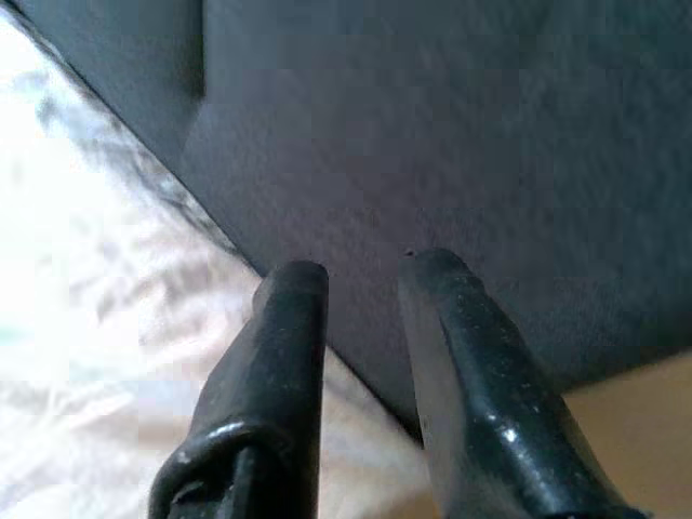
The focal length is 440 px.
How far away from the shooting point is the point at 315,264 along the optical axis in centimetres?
9.7

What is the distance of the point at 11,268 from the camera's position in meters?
0.27

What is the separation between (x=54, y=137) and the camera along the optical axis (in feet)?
1.09

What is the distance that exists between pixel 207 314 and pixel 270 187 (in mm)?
91

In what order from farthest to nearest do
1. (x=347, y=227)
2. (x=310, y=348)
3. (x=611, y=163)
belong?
(x=347, y=227) → (x=611, y=163) → (x=310, y=348)

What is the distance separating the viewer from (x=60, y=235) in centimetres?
28.3

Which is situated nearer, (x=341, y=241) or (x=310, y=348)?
(x=310, y=348)

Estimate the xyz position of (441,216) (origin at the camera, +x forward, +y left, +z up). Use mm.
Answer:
(202, -44, 17)

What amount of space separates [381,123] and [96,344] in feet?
0.66

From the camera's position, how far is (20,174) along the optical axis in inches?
12.06

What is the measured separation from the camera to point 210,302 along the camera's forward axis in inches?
11.27

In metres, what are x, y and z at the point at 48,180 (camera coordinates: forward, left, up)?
(0.307, 0.213, 0.053)

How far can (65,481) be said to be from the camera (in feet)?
0.69

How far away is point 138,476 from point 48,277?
135 millimetres

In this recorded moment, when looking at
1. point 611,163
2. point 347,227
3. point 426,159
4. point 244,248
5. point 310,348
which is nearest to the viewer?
point 310,348

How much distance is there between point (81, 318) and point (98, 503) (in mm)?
101

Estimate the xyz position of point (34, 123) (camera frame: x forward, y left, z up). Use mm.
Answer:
(335, 243, 101)

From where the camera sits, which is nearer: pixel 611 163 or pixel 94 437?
pixel 611 163

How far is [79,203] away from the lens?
301 millimetres

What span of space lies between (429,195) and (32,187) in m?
0.28

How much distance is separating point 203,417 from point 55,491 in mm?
209

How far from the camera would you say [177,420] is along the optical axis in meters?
0.24
